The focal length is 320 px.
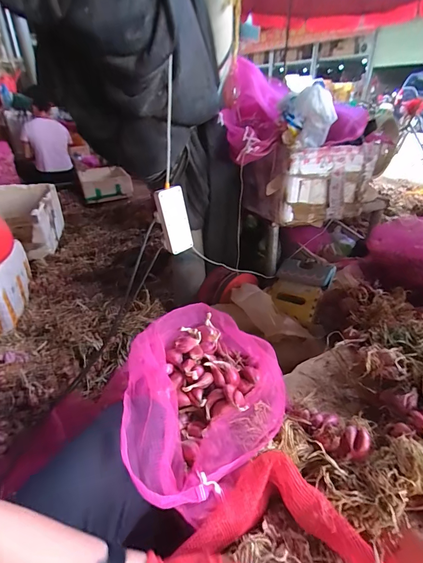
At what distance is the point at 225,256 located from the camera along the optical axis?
1723 mm

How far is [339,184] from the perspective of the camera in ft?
3.651

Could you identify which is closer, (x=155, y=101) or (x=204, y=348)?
(x=204, y=348)

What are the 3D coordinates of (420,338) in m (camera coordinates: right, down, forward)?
(0.446, 0.121, 0.679)

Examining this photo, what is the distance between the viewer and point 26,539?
1.051 feet

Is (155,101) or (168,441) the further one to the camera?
(155,101)

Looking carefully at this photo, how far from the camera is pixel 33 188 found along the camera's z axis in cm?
190.2

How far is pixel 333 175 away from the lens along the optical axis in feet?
3.548

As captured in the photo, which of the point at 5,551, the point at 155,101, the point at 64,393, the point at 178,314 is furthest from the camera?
the point at 64,393

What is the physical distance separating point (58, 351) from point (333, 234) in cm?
133.2

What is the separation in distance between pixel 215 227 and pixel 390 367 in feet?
3.537

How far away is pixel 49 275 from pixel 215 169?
3.776 feet

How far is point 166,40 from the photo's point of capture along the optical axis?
2.561ft

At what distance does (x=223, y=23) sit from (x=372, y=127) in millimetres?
622

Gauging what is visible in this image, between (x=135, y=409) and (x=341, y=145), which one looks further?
(x=341, y=145)

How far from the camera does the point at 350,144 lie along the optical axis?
106.0 centimetres

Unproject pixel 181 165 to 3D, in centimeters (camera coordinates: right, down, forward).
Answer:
(-9.7, -37.7, 103.2)

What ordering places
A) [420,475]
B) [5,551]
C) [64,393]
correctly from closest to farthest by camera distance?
[5,551] < [420,475] < [64,393]

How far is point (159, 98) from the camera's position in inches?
34.10

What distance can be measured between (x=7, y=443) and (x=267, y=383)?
73.2cm

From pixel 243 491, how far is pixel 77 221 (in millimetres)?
2453

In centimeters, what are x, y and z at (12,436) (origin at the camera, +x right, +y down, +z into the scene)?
(-54.4, 42.5, 87.0)

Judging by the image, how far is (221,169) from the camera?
1248 mm
